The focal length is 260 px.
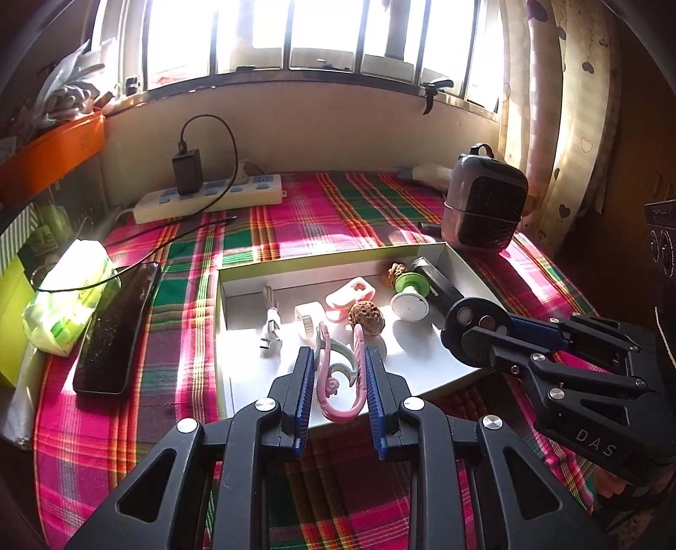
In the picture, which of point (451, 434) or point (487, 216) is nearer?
point (451, 434)

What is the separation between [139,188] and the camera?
0.39 m

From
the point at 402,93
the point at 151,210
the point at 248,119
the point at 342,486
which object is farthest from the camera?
the point at 402,93

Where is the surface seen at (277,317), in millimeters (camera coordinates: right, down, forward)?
(-49, 24, 206)

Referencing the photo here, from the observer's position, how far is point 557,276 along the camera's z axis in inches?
12.82

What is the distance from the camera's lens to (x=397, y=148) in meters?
0.51

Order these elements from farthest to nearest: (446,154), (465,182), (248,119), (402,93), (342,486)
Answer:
(446,154) > (402,93) > (248,119) > (465,182) > (342,486)

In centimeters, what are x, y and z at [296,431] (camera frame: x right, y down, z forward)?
(-1.3, 4.5, 7.2)

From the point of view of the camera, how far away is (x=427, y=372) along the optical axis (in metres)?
0.19

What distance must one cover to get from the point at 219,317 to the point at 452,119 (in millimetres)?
630

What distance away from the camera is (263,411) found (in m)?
0.07

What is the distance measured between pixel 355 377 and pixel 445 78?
2.088ft

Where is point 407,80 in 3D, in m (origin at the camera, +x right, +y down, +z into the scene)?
(0.151, -0.448, 0.416)

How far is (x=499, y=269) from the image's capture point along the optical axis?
1.030 feet

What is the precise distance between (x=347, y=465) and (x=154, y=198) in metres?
0.46

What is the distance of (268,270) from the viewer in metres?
0.23

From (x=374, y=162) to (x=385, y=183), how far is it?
7.2cm

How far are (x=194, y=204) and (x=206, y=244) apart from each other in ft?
0.34

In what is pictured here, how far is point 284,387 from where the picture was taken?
8.9cm

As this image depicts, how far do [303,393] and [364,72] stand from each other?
1.850 feet

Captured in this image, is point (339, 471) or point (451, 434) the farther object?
point (339, 471)

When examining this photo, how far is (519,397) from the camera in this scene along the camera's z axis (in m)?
0.18

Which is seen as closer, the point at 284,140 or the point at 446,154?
the point at 284,140
